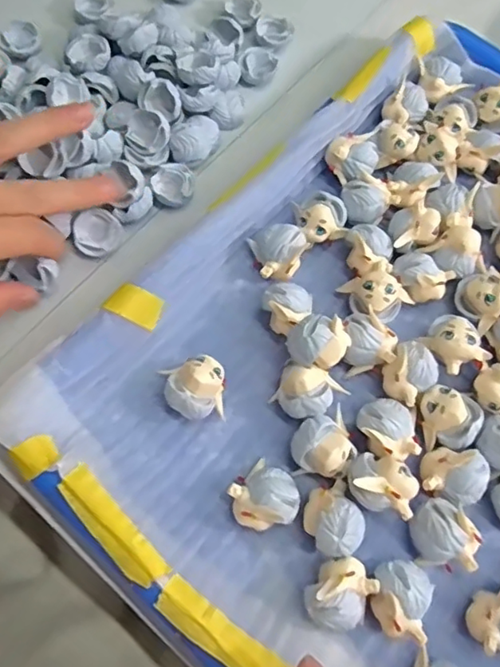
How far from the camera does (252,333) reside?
285 millimetres

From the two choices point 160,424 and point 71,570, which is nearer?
point 160,424

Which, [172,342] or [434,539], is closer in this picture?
[434,539]

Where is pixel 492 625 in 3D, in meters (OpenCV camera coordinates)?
(0.096, 0.114, 0.234)

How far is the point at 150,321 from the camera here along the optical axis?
0.886 feet

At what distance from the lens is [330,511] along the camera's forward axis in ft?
0.784

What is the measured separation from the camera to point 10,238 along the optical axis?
248mm

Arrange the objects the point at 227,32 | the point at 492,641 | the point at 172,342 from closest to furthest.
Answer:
the point at 492,641 < the point at 172,342 < the point at 227,32

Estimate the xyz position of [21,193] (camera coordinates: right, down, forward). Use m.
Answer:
(-0.102, -0.062, 0.248)

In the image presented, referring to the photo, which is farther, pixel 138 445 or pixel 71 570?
pixel 71 570

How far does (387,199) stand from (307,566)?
18.1 centimetres

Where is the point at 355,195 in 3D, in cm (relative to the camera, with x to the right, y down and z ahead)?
(5.5, -7.3, 29.0)

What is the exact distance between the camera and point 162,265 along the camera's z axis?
0.266 metres

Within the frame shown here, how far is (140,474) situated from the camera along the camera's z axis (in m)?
0.258

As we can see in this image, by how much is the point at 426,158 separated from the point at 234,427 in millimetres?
176

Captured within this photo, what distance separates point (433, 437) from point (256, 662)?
0.383 feet

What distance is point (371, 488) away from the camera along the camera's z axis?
23.7cm

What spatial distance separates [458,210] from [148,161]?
0.550ft

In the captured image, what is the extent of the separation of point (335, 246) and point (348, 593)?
0.534 ft

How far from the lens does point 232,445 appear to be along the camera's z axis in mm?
271

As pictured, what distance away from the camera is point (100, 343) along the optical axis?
0.260 m

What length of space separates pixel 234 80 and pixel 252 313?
14.4 centimetres

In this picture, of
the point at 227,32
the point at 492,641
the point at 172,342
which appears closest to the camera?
the point at 492,641
